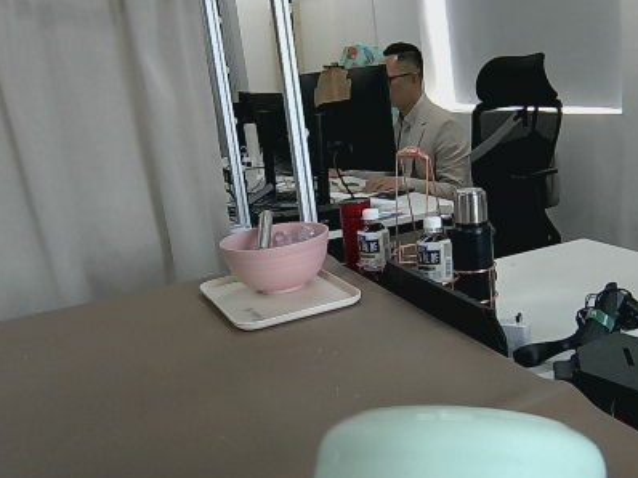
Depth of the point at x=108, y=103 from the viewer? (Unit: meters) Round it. around 2.0 metres
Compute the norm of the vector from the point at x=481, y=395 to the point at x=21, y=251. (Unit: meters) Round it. around 1.5 metres
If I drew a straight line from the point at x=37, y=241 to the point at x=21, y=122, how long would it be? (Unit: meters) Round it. around 0.3 metres
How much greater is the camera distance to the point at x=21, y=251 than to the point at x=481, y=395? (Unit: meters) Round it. around 1.1 metres
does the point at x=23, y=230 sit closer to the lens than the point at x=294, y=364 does no
